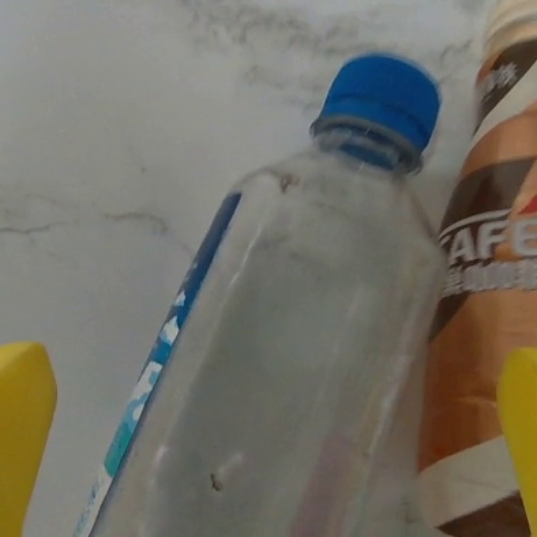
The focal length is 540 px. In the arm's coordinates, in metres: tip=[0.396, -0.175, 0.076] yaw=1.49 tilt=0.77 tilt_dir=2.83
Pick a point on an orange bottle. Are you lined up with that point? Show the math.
Orange bottle: at (510, 277)
Where the gripper would land if it went straight down: (265, 370)
Gap right in the picture ≈ 0.060 m
Gap up in the picture ≈ 0.020 m
Picture right, in the arm's axes = (cos(yaw), sin(yaw)) = (cos(1.49), sin(1.49)) = (0.081, 0.997)
Picture up, in the arm's axes = (-sin(yaw), cos(yaw)) = (-0.997, 0.081)
Move = gap right × picture right + gap up × picture up = 0.060 × (0.081, 0.997) + 0.020 × (-0.997, 0.081) = (-0.015, 0.061) m
Target = tip + move = (0.396, -0.175) + (-0.015, 0.061) = (0.381, -0.114) m
Distance to move = √((-0.015)² + 0.061²) = 0.063 m
Lined up (within 0.02 m)? 0.063 ≥ 0.02, so no
